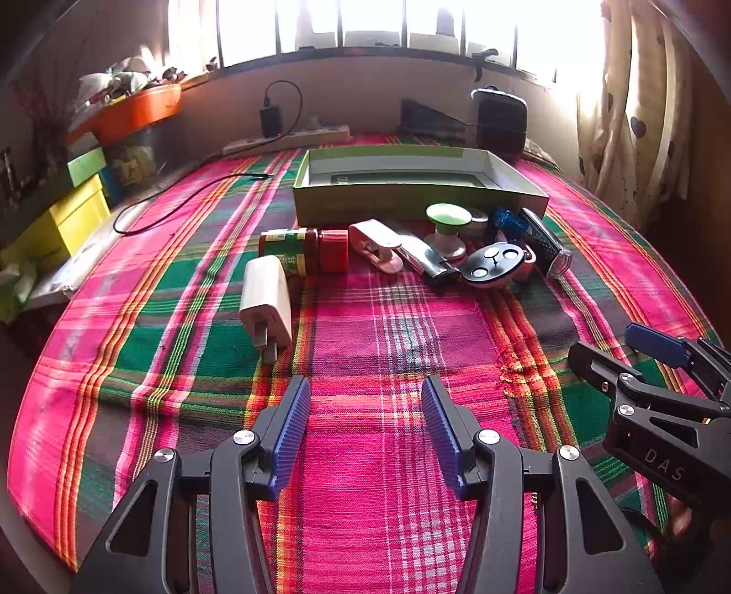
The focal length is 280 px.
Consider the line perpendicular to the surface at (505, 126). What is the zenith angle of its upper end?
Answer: roughly 84°
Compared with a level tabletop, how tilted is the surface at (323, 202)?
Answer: roughly 89°
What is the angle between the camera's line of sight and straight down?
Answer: roughly 46°
